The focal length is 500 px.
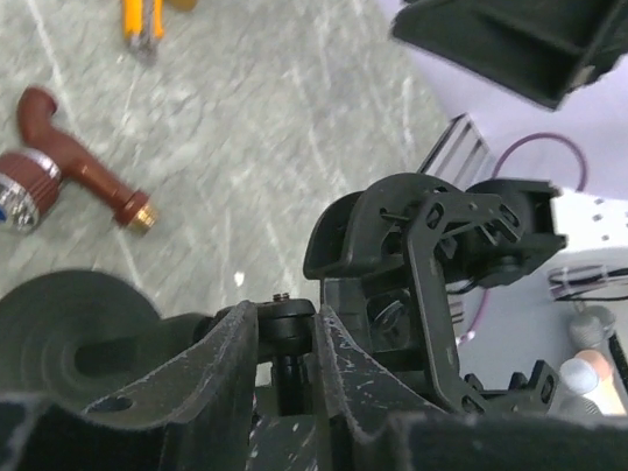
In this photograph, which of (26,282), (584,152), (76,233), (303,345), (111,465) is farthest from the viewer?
(584,152)

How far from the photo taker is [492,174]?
0.73 meters

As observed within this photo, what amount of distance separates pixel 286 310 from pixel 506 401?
0.08m

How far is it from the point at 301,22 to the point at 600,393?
2.004 ft

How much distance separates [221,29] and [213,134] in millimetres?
107

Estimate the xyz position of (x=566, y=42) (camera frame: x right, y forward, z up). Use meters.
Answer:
(0.102, 0.207, 0.078)

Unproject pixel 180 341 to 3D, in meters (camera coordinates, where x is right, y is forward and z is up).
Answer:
(-0.052, 0.193, -0.041)

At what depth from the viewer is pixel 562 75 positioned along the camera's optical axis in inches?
8.42

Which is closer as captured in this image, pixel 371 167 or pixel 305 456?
pixel 305 456

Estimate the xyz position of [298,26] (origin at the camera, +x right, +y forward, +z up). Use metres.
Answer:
(-0.016, 0.520, 0.213)

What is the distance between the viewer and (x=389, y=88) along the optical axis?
609 millimetres

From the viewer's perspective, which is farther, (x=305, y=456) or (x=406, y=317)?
(x=305, y=456)

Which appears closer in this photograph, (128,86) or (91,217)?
(91,217)

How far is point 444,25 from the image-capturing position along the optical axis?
0.22 m

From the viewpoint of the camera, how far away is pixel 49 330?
0.27 metres

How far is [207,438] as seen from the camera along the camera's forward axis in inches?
2.95

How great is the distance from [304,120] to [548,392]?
36.2 centimetres

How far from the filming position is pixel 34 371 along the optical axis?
26.0 centimetres

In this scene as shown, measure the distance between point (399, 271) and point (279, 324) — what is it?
1.75 inches

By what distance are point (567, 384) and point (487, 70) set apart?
589 millimetres

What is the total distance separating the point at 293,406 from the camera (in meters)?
0.14

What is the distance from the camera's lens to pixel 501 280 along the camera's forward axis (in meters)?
0.44

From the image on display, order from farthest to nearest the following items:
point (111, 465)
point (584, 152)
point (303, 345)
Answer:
1. point (584, 152)
2. point (303, 345)
3. point (111, 465)
